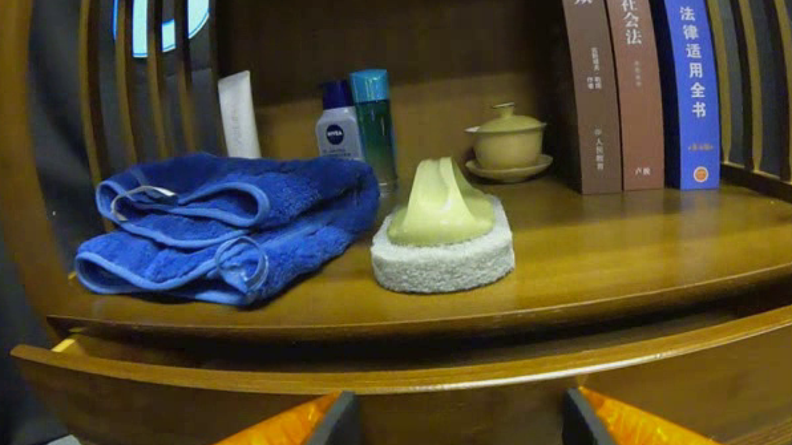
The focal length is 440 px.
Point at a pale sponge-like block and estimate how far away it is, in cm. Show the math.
Location: (447, 267)
Endpoints: (373, 265), (510, 233)
Apparent size = sqrt((510 - 373)^2 + (265 - 233)^2) = 141 px
Actual size: about 6.8 cm
Depth = focal length * actual size / apparent size = 440 * 6.8 / 141 = 21.2 cm
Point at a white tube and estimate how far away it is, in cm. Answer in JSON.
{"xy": [234, 85], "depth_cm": 38.9}
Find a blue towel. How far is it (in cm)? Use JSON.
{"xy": [234, 225], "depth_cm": 22.1}
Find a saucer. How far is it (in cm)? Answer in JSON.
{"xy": [518, 174], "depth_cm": 40.4}
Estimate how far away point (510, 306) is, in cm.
18.1
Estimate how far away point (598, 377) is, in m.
0.127
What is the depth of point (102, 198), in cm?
22.8
